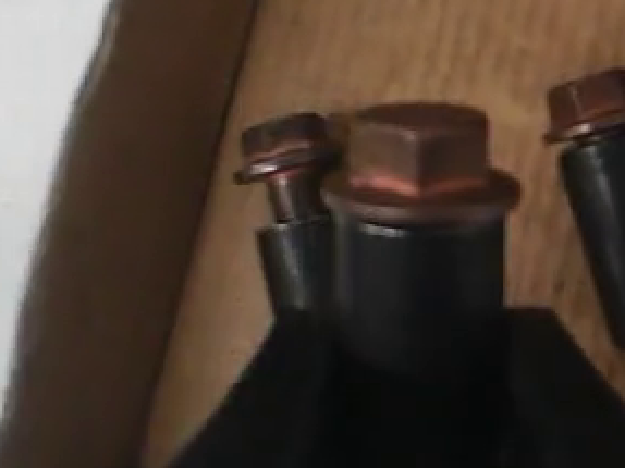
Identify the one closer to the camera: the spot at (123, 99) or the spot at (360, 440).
The spot at (360, 440).
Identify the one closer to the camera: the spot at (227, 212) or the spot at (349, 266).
The spot at (349, 266).
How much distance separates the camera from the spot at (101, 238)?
205 mm.
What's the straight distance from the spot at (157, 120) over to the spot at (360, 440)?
114 mm.
